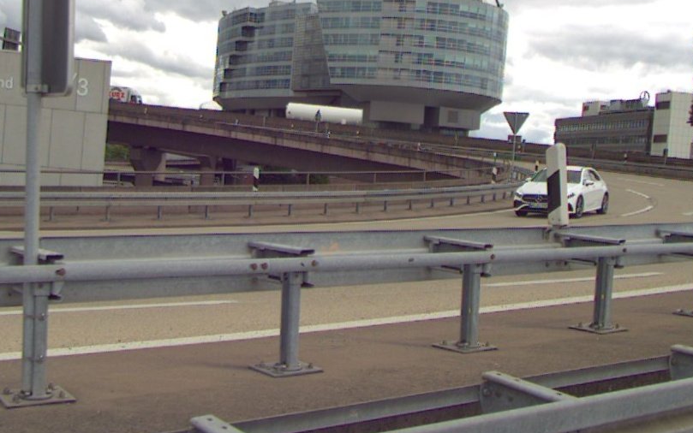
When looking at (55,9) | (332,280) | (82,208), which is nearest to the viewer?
(55,9)

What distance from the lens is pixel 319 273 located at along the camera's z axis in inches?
195

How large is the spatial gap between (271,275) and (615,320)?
302 cm

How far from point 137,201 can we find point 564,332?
15963 mm

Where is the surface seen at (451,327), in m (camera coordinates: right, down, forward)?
(0.66, 0.70, 5.75)

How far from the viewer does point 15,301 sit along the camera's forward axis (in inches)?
134

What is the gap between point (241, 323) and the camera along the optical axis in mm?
6002

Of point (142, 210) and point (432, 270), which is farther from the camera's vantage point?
point (142, 210)

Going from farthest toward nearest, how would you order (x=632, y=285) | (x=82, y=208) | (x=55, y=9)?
1. (x=82, y=208)
2. (x=632, y=285)
3. (x=55, y=9)

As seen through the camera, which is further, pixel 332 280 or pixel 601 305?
pixel 601 305

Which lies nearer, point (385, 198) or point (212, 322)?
point (212, 322)

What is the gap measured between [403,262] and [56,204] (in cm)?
1591

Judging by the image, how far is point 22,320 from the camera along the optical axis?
18.6 ft

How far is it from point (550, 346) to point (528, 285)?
11.5ft

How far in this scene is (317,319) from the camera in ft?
20.5

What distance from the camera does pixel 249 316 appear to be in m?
6.29

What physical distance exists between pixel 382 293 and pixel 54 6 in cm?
504

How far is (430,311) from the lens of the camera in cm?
680

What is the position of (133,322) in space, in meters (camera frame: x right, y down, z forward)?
(-1.52, 0.72, 5.86)

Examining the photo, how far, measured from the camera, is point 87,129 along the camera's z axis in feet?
206

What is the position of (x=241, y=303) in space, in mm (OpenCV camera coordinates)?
(-865, 680, 6826)

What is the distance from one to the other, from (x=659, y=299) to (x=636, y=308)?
714mm

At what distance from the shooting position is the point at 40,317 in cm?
576
